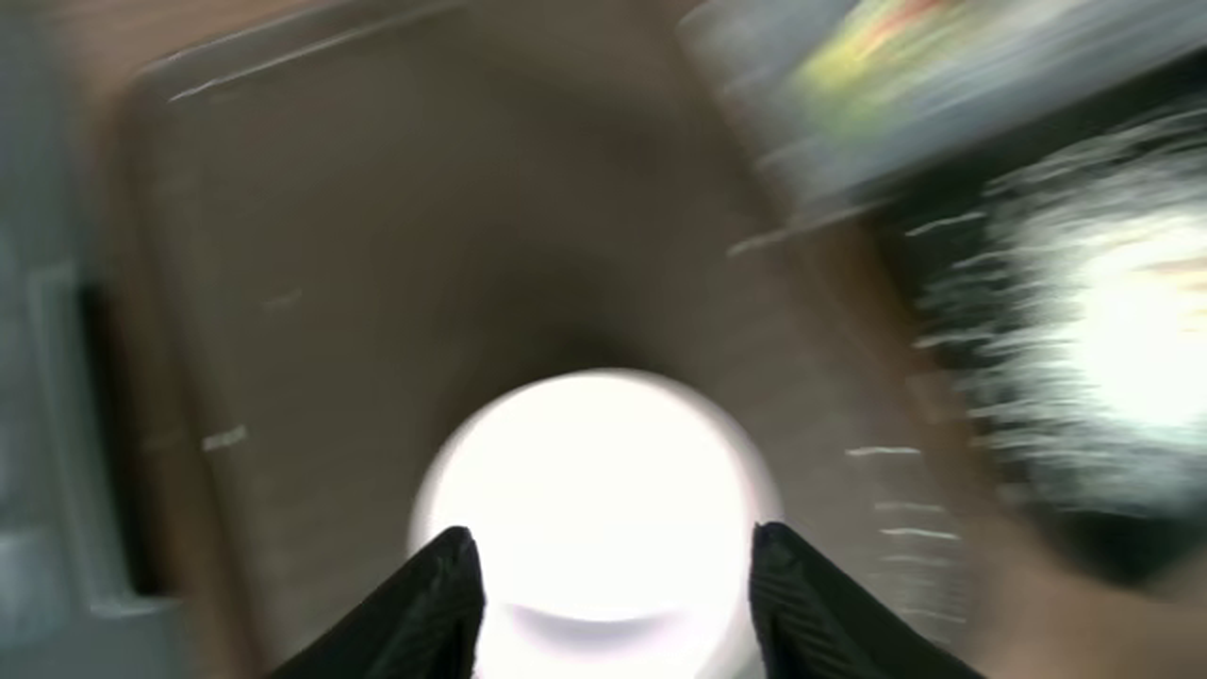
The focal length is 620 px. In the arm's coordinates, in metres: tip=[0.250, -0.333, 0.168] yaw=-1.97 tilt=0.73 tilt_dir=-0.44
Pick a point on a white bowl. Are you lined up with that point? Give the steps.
White bowl: at (595, 493)
Going straight down, the gripper lands at: (590, 529)
Gap right in the picture ≈ 0.002 m
Gap up in the picture ≈ 0.015 m
Picture right, in the arm's axes = (cos(yaw), sin(yaw)) = (cos(-1.97), sin(-1.97)) = (-0.389, -0.921)
Picture up, in the arm's axes = (-sin(yaw), cos(yaw)) = (0.921, -0.389)
Move = gap right · picture right + gap up · picture up = 0.002 · (-0.389, -0.921) + 0.015 · (0.921, -0.389) = (0.013, -0.008) m
New position = tip + move = (0.250, -0.333) + (0.013, -0.008) = (0.263, -0.341) m
Length of the move = √(0.013² + (-0.008)²) = 0.015 m
Lined up (within 0.02 m)? 0.015 < 0.02, so yes
